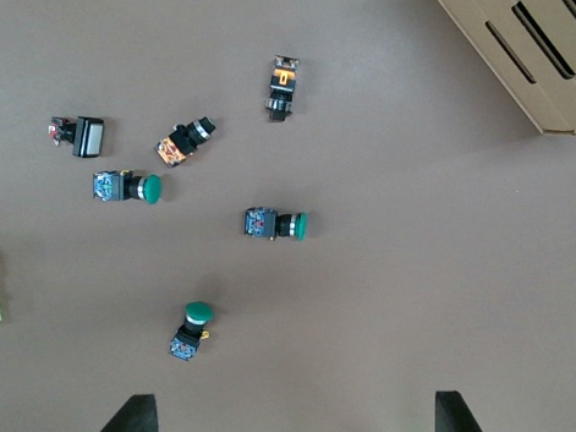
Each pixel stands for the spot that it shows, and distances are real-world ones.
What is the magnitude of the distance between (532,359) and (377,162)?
37.0 centimetres

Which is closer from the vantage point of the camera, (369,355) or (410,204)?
(410,204)

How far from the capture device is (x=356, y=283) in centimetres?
65.5

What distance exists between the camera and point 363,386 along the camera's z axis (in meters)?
0.684

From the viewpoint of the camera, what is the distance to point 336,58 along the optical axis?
0.599m

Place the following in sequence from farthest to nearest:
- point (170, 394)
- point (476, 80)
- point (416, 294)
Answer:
point (170, 394)
point (416, 294)
point (476, 80)

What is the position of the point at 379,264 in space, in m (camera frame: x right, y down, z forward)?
(0.128, 0.068, 0.647)

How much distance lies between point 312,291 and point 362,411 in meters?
0.204

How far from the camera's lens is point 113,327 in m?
0.694

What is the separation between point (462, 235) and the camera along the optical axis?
630 millimetres

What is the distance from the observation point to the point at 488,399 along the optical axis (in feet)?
2.211

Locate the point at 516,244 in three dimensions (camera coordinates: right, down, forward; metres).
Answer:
(0.316, 0.039, 0.627)

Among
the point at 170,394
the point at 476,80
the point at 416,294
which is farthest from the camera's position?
the point at 170,394

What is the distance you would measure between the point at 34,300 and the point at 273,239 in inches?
13.84

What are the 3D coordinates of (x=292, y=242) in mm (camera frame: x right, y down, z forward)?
(8, 37, 650)

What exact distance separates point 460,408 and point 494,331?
591mm

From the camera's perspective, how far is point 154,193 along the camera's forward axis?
628mm

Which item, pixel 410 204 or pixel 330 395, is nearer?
pixel 410 204

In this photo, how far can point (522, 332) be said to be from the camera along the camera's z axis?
25.59 inches

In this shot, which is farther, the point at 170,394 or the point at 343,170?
the point at 170,394

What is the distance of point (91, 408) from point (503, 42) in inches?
29.42

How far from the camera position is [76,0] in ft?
2.008

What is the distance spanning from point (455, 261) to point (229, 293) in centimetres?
31.9
